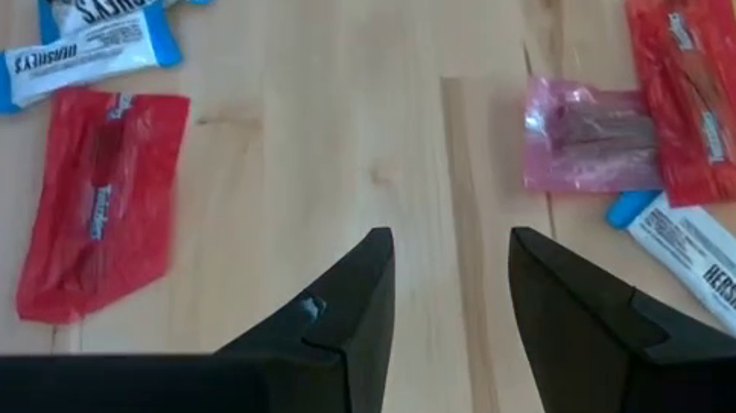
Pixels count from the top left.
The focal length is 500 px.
**Question:** Could you tell me how far to the left or right the red packet at (98, 201) is from the fingers?
**Answer:** 6.2 inches to the left

**Question:** how much further does the gripper need to advance to be level with the red packet at (98, 201)
**Answer:** 4.3 inches

